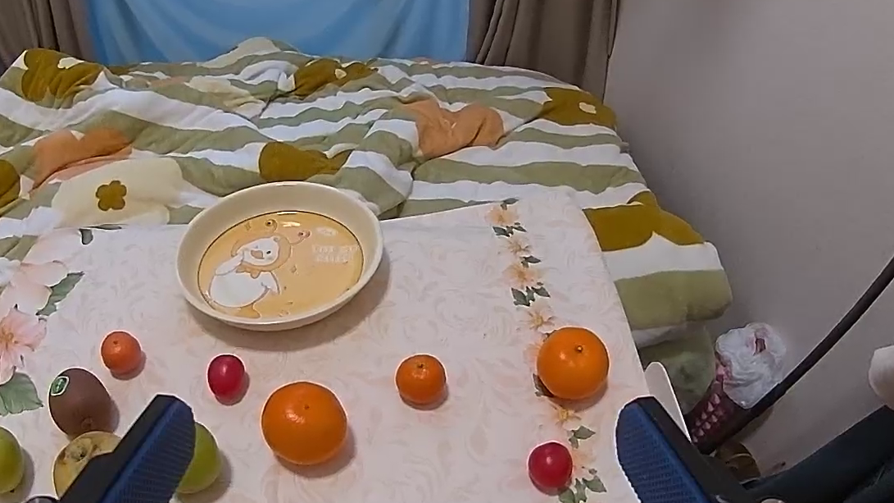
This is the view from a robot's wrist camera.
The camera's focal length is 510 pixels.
Judging by the image, how wide do you think the large orange at (x=303, y=419) is?
5.8 centimetres

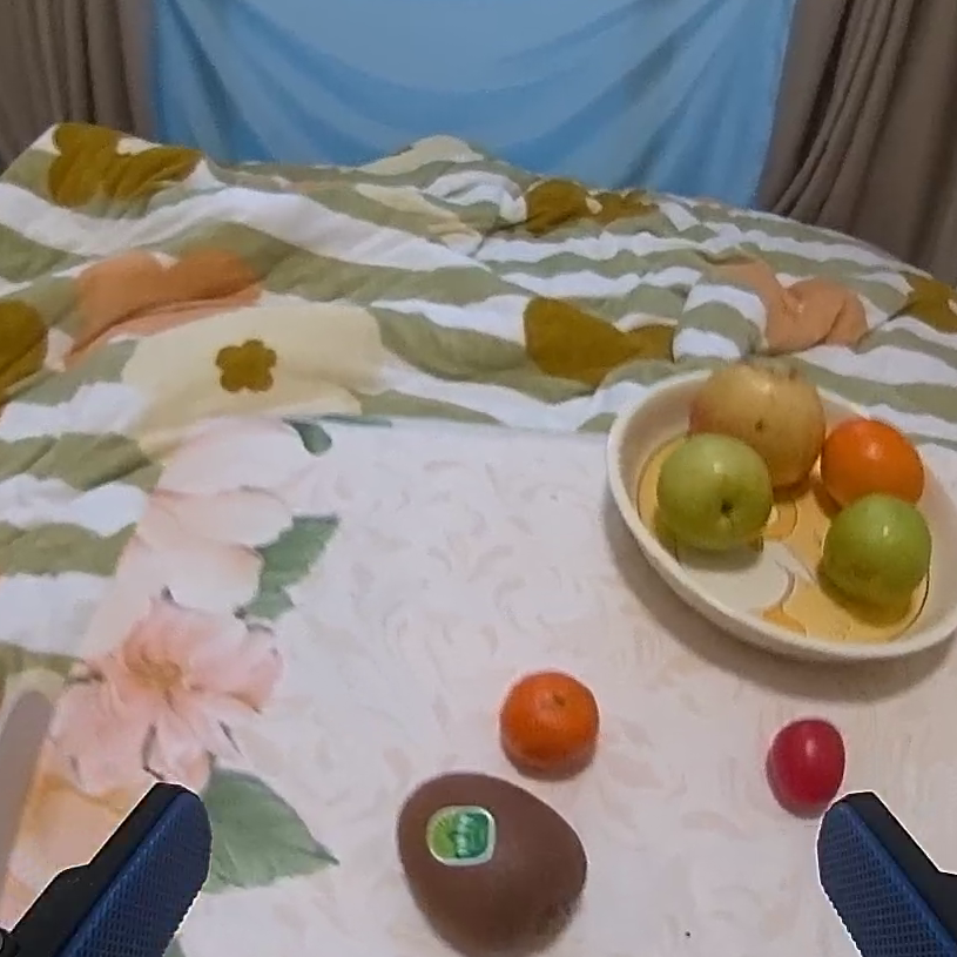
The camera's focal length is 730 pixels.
Judging by the image, how wide do you think the green apple at (x=714, y=484) is?
5.2 centimetres

